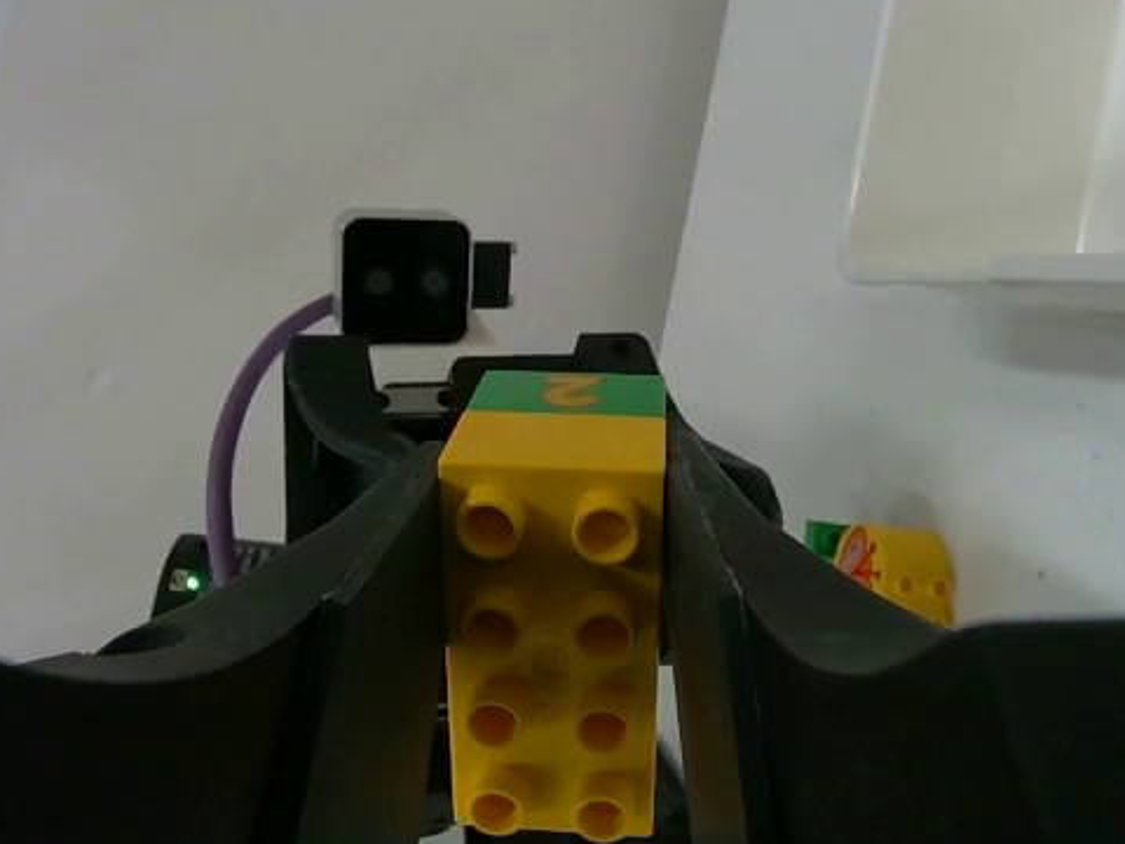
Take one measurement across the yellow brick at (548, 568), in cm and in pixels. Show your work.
Actual size ≈ 7.2 cm
Edges: (540, 831), (555, 374)
Apparent size = √((555 − 540)² + (831 − 374)²) = 457 px
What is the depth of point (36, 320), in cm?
71.1
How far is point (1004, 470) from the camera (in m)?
0.363
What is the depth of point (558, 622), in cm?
13.1
